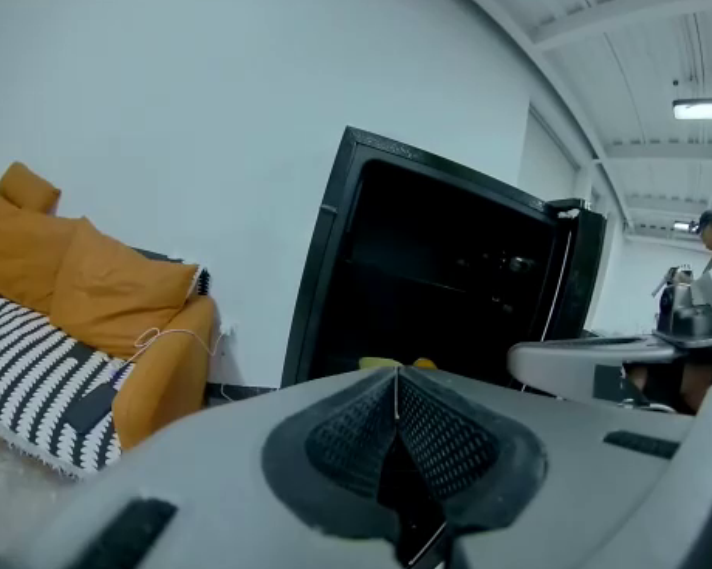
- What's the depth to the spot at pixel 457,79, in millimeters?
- 966 mm, roughly.
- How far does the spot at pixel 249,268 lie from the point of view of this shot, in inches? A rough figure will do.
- The depth is 37 in.
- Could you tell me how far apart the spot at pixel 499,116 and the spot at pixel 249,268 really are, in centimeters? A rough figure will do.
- roughly 172 cm
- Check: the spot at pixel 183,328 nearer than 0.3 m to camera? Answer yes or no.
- No.
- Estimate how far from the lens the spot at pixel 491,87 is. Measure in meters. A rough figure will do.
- It's roughly 1.04 m from the lens.
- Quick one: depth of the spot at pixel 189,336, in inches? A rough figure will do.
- 25 in or so.
